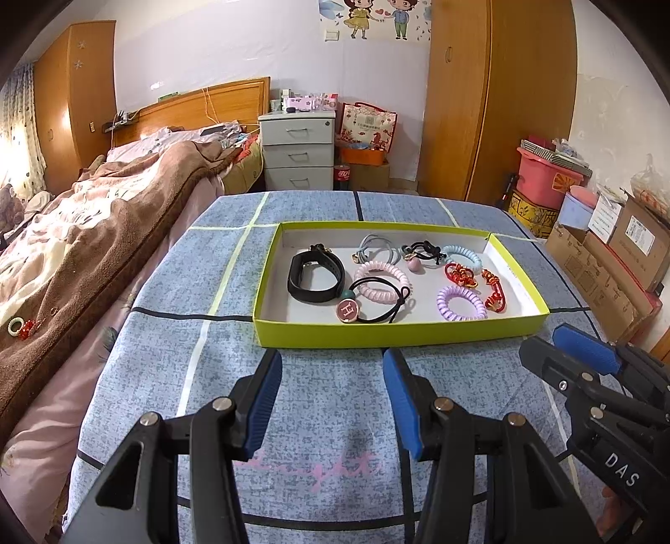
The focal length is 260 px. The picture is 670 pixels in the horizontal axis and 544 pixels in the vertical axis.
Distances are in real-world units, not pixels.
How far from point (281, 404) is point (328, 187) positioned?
1380mm

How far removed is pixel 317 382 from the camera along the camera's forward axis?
7.08 inches

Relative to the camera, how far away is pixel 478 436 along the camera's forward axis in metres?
0.062

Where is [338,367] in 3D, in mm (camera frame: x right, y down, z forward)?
(6, 60, 190)

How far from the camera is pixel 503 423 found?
2.46 inches

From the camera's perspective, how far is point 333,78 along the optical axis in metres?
1.274

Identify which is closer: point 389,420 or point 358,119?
point 389,420

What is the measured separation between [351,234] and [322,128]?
1.116 metres

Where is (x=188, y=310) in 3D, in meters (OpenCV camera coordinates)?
(-0.141, 0.022, 0.225)

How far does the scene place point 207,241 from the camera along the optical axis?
31.5 cm

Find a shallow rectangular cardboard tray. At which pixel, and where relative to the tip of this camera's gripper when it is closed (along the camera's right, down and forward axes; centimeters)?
(394, 333), offset (4.7, -0.1, 5.7)

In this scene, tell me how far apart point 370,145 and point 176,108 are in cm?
143.1

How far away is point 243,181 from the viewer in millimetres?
1079

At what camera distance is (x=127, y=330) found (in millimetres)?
192

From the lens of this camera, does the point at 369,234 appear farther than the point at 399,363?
Yes

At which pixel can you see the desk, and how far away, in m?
(176,276), 0.259 m

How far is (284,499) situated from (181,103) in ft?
6.909

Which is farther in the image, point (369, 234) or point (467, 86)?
point (467, 86)

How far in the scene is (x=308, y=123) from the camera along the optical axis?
1.104 meters
